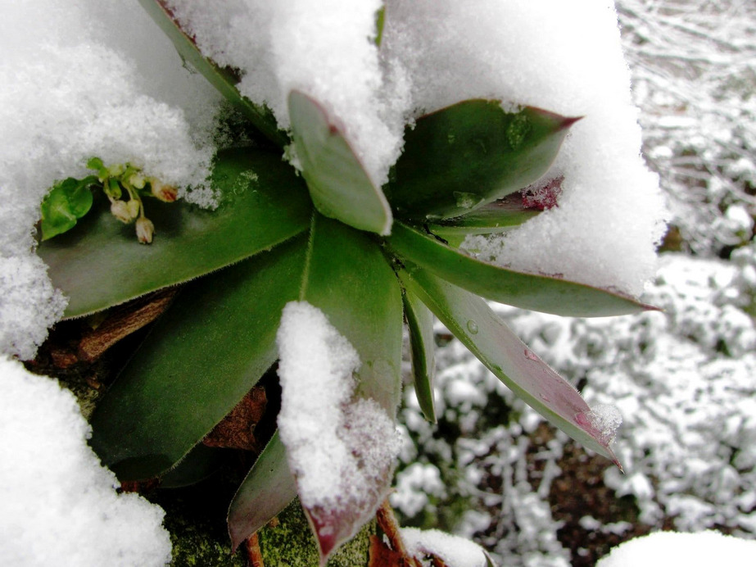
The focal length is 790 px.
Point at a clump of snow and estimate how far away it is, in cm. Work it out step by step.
Pixel: (329, 418)
Opposite edges: (295, 301), (359, 514)
Size in pixels = sqrt((359 - 295)^2 + (514 - 301)^2) = 222 px
Actual size ≈ 3.3 cm
Distance from the camera = focal length * actual size / size in pixels = 790 * 3.3 / 222 = 11.7 cm
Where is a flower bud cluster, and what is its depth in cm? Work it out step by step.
Pixel: (133, 194)
Opposite edges: (97, 157), (154, 233)
Size in pixels = sqrt((154 - 97)^2 + (233 - 157)^2) = 95 px
Actual size ≈ 1.4 cm
Distance from the camera = focal length * actual size / size in pixels = 790 * 1.4 / 95 = 11.6 cm
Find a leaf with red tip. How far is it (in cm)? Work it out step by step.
Pixel: (509, 281)
Opposite edges: (389, 244), (652, 308)
Size in pixels = sqrt((652 - 389)^2 + (308 - 244)^2) = 271 px
Actual size ≈ 4.3 cm
Distance from the camera = focal length * actual size / size in pixels = 790 * 4.3 / 271 = 12.5 cm
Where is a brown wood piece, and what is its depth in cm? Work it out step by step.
Pixel: (124, 324)
Opposite edges: (79, 353), (177, 288)
Size in pixels = sqrt((177 - 79)^2 + (353 - 288)^2) = 118 px
Actual size ≈ 1.9 cm
Distance from the camera = focal length * actual size / size in pixels = 790 * 1.9 / 118 = 12.7 cm
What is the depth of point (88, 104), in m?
0.124
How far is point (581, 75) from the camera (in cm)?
13.7
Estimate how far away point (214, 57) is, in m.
0.119
